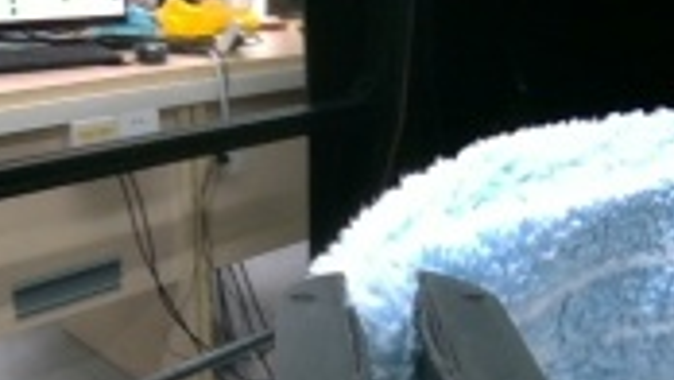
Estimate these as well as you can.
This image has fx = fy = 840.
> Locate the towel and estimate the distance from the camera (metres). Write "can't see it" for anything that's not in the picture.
(x=613, y=250), 0.14 m
